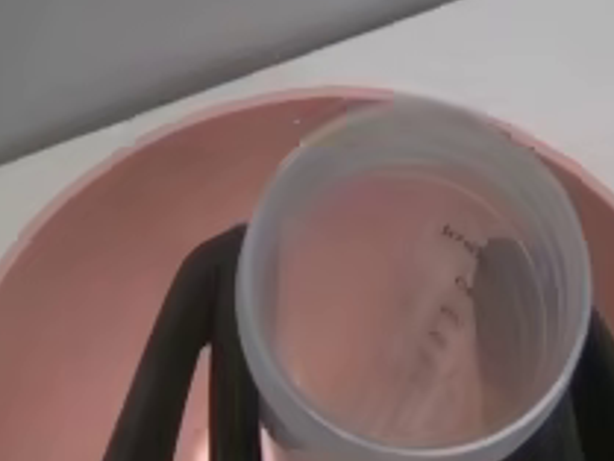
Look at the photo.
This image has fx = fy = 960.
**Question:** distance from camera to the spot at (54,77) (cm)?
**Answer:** From where the picture was taken, the spot at (54,77) is about 27.5 cm away.

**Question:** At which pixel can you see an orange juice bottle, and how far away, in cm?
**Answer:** No orange juice bottle in view, so I can't say.

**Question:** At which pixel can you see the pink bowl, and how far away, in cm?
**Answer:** (66,362), 20.8 cm

